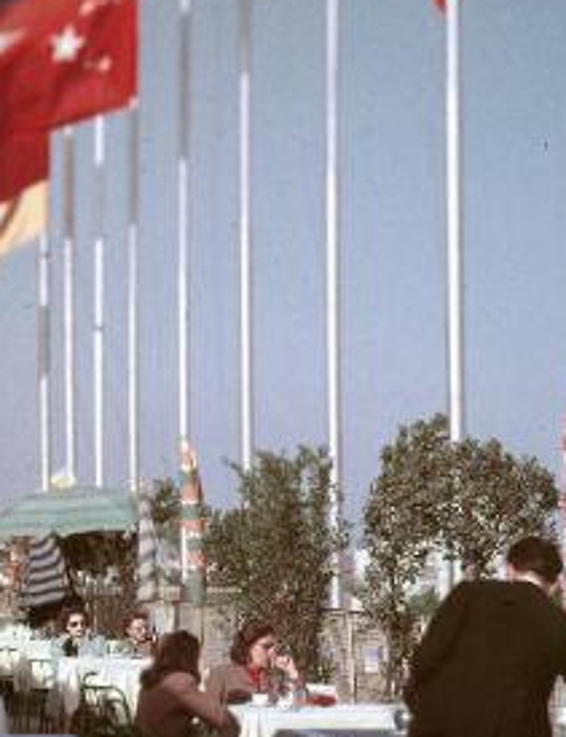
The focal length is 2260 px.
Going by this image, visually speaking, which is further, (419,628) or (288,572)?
(288,572)

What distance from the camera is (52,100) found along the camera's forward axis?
11377mm

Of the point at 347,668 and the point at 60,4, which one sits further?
the point at 347,668

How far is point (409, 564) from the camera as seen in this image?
1722cm

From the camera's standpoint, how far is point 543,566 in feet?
25.4

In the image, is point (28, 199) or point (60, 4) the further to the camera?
point (28, 199)

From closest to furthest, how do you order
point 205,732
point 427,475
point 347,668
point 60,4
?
point 60,4
point 205,732
point 427,475
point 347,668

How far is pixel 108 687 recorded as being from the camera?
1685cm

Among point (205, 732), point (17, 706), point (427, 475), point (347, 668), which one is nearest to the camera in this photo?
point (205, 732)

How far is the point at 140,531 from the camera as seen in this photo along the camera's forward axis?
26.5m

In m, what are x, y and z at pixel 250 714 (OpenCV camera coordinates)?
(-0.19, 2.00, 13.30)

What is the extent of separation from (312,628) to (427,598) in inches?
137

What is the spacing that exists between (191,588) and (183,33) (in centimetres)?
771

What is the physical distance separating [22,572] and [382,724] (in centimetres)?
1869

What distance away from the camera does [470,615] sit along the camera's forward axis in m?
7.62

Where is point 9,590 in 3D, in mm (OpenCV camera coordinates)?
(-4113, 3337, 34287)

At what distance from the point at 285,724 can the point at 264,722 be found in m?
0.18

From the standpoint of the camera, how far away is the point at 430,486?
674 inches

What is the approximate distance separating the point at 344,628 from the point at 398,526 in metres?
3.90

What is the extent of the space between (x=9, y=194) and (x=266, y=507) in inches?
394

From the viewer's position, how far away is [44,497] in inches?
1020

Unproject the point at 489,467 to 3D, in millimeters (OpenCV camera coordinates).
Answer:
(1562, 747, 17218)

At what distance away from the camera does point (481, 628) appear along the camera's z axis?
759 centimetres
